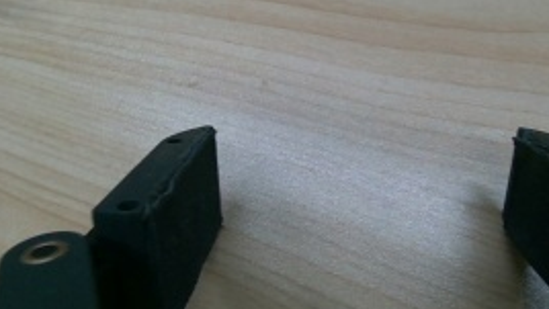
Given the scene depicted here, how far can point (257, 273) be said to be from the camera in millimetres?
102

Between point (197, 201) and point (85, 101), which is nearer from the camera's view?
point (197, 201)

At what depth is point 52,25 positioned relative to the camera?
0.142 metres

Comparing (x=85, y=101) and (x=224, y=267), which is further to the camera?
(x=85, y=101)

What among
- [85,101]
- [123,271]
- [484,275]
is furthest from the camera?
[85,101]

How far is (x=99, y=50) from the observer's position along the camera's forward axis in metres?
0.136

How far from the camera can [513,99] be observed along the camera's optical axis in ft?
0.377

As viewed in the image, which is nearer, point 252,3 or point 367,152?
point 367,152

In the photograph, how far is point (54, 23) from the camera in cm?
14.2

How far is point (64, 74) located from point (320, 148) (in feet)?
0.250

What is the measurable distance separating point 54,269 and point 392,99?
88 millimetres

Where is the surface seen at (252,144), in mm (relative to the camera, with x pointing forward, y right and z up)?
(117, -5, 3)

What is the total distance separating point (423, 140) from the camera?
0.368 ft

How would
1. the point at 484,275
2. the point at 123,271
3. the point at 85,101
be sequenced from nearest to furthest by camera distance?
the point at 123,271
the point at 484,275
the point at 85,101

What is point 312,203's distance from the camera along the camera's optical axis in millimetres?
108

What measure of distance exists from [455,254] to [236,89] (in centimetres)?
7.1

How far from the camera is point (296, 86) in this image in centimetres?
12.3

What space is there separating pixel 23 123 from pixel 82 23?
0.118ft

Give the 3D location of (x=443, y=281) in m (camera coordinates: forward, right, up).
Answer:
(0.096, 0.038, -0.028)

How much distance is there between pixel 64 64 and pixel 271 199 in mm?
74

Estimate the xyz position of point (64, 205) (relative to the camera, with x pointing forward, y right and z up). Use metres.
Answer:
(0.114, -0.050, -0.012)

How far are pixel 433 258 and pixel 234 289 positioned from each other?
4.5 centimetres

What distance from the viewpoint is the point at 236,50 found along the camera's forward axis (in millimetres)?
131
